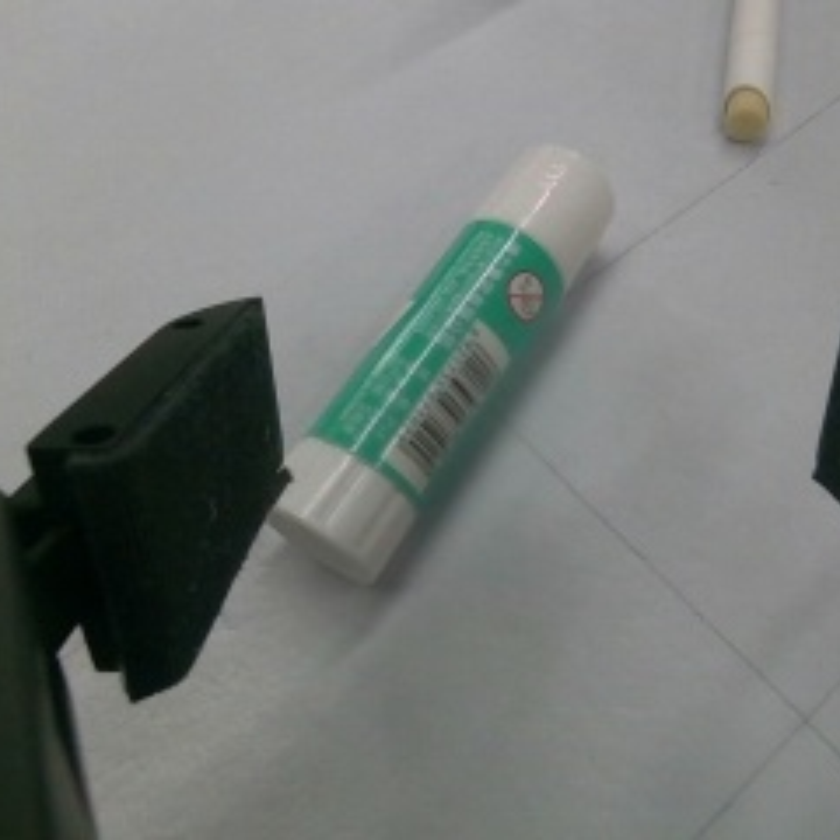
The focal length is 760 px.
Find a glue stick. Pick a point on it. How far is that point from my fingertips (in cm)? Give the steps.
Where the fingertips would meet: pixel (534, 387), depth ≈ 10.8 cm
Glue stick: pixel (393, 425), depth ≈ 13.1 cm
Forward = object depth - fingertip depth = 13.1 - 10.8 = 2.3 cm
Right of the fingertips ≈ -2.3 cm
Down from the fingertips ≈ 0.6 cm
Straight-line distance = √(forward² + right² + down²) = √(2.3² + (-2.3)² + 0.6²) = 3.3 cm
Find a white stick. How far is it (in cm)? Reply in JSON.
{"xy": [743, 106], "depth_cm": 18.8}
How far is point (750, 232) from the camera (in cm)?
17.9
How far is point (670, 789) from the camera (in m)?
0.122
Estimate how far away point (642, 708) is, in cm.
12.8
